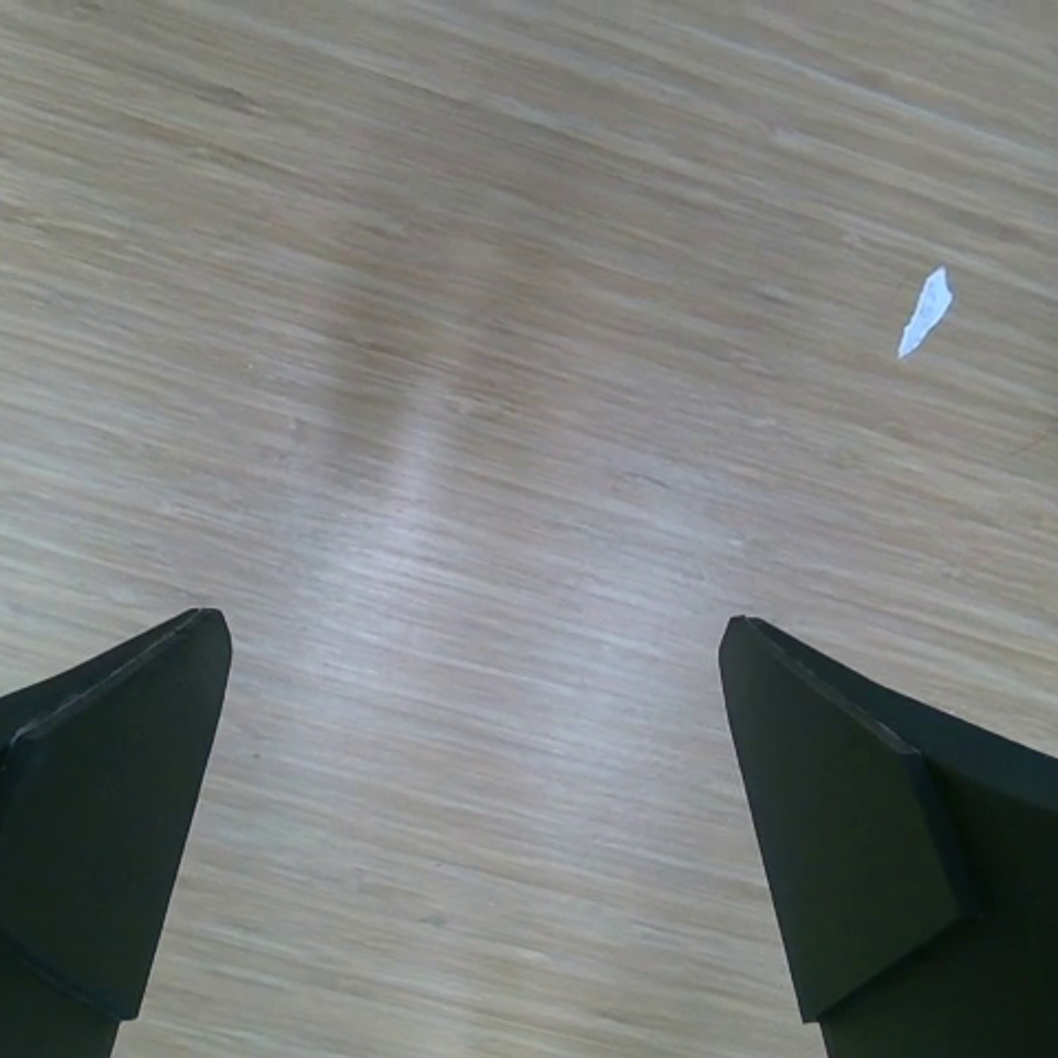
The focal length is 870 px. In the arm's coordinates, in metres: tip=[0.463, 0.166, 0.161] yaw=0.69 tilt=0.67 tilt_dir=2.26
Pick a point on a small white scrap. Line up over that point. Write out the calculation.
Small white scrap: at (922, 309)
Spot straight below the gripper: (476, 496)
Gap right in the image ≈ 0.143 m
Gap up in the image ≈ 0.061 m
Image right, in the arm's axes = (cos(yaw), sin(yaw)) = (cos(0.69), sin(0.69)) = (0.771, 0.637)
Image up, in the arm's axes = (-sin(yaw), cos(yaw)) = (-0.637, 0.771)
Move = gap right × image right + gap up × image up = 0.143 × (0.771, 0.637) + 0.061 × (-0.637, 0.771) = (0.071, 0.138) m
New position = tip + move = (0.463, 0.166) + (0.071, 0.138) = (0.534, 0.304) m
Distance to move = √(0.071² + 0.138²) = 0.155 m
Lined up before the move (within 0.02 m)? 0.155 ≥ 0.02, so no
